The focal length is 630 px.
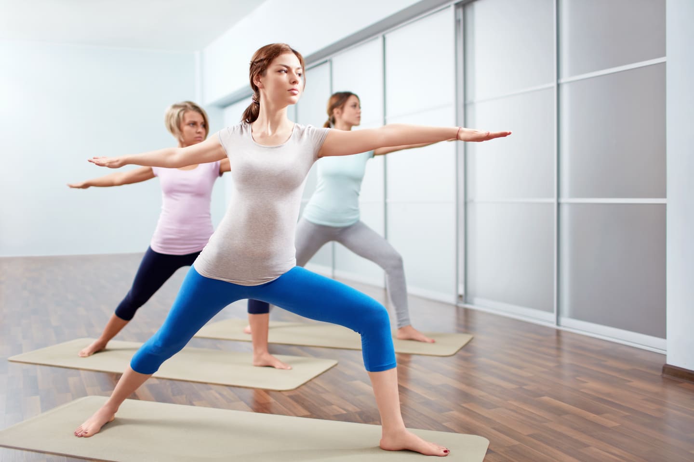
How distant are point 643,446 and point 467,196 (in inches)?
116

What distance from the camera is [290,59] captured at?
1805 mm

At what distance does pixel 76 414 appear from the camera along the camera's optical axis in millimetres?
2285

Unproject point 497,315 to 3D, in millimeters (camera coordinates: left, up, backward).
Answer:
(-1020, -575, -4285)

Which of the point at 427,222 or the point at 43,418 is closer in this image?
the point at 43,418

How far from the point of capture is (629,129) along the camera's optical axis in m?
3.38

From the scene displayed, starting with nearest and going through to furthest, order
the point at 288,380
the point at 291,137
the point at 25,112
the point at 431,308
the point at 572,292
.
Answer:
the point at 291,137, the point at 288,380, the point at 572,292, the point at 431,308, the point at 25,112

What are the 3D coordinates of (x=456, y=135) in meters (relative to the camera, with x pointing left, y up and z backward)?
(-0.30, 0.26, -1.71)

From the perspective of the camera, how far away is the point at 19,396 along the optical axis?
2.53 metres

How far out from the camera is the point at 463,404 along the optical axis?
7.88 feet

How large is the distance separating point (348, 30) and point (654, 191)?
10.6 feet

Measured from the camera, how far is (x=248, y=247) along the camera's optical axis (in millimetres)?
1820

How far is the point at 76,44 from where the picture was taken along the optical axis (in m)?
9.41

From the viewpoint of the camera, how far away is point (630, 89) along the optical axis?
3365 millimetres

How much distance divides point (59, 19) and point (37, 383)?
22.2ft

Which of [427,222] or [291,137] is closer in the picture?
[291,137]

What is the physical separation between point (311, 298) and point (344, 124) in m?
1.76

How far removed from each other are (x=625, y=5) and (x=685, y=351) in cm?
185

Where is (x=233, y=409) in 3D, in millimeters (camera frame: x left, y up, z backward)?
(423, -671, -2363)

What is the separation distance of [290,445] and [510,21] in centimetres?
329

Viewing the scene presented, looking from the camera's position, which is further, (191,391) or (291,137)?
(191,391)

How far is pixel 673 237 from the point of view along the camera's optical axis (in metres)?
2.76

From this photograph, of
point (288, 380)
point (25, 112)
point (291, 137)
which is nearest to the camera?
point (291, 137)
